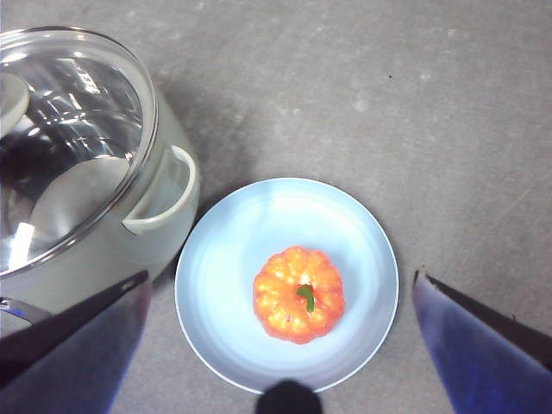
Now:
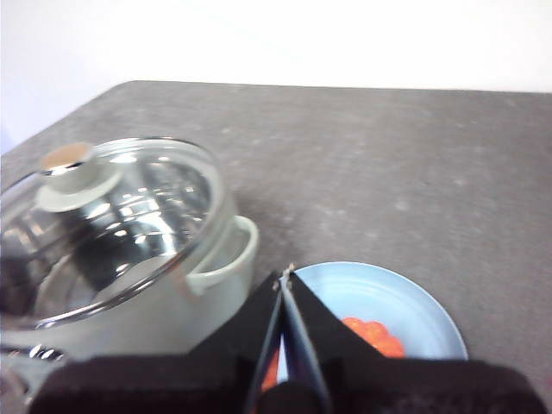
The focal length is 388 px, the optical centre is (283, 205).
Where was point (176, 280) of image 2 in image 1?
[111, 226]
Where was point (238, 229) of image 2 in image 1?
[177, 159]
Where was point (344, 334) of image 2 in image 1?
on the gripper
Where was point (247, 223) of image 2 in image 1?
[185, 156]
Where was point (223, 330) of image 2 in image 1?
on the gripper
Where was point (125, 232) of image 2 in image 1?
[52, 138]
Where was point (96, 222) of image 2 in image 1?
[15, 131]
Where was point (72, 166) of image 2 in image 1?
out of view
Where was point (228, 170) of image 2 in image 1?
[169, 45]
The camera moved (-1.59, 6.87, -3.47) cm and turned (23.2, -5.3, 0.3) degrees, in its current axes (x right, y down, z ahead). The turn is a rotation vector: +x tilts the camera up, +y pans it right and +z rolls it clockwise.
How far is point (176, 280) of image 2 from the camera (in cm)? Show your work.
Same point in image 1: (111, 226)
Lens distortion: small
Without the rotation = (111, 226) rotated by (-23.2, 5.3, -0.3) degrees = (137, 394)
Shift in y = 394 - 280 = 114 px
Pixels from centre = 394 - 205 = 189 px
Depth = (focal length * move down - pixels from centre * move ahead) / shift = (388 * 6.87 - 189 * (-3.47)) / 114 = (2665.56 - (-655.83)) / 114 = 3321.39 / 114 = 29.1 cm
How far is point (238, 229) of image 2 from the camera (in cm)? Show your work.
Same point in image 1: (177, 159)
Lens distortion: small
Without the rotation = (177, 159) rotated by (-23.2, 5.3, -0.3) degrees = (212, 319)
Shift in y = 319 - 229 = 90 px
Pixels from centre = 319 - 205 = 114 px
Depth = (focal length * move down - pixels from centre * move ahead) / shift = (388 * 6.87 - 114 * (-3.47)) / 90 = (2665.56 - (-395.58)) / 90 = 3061.14 / 90 = 34.0 cm
